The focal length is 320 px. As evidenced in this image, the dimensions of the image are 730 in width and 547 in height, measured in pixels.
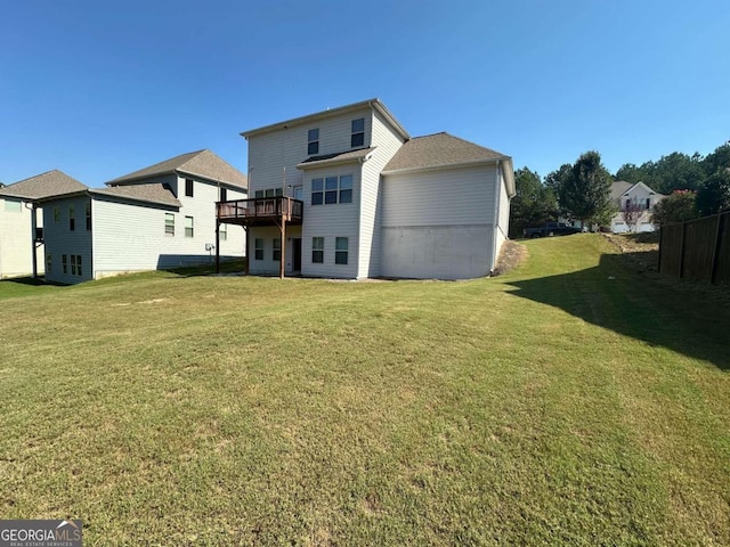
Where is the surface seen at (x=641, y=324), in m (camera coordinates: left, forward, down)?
(-4.94, 5.71, 0.91)

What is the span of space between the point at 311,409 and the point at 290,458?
2.13ft

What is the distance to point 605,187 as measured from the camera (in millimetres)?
31984

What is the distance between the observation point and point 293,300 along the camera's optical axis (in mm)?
9133

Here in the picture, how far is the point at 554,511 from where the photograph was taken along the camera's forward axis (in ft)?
6.85

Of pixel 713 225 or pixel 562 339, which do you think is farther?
pixel 713 225

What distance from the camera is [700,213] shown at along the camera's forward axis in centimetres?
2141

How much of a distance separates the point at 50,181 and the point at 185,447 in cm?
3567

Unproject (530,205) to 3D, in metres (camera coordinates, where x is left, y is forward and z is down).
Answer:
(-23.46, 45.19, -9.59)

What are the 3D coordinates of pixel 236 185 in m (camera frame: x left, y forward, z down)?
(10.08, 25.12, -6.95)

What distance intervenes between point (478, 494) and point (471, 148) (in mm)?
16076

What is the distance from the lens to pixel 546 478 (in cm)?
235

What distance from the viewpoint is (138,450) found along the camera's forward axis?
258cm

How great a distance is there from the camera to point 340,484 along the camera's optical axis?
2324mm

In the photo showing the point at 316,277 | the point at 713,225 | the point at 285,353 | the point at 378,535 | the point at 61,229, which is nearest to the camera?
the point at 378,535

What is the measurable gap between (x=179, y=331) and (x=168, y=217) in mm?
19548

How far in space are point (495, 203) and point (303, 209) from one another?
9.33m

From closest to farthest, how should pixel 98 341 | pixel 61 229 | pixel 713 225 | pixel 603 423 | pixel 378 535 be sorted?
1. pixel 378 535
2. pixel 603 423
3. pixel 98 341
4. pixel 713 225
5. pixel 61 229

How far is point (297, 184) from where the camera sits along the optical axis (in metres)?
17.6

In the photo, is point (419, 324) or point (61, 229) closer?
point (419, 324)

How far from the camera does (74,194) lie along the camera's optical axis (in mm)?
18609

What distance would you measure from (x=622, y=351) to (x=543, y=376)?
167cm

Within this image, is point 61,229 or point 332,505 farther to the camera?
point 61,229
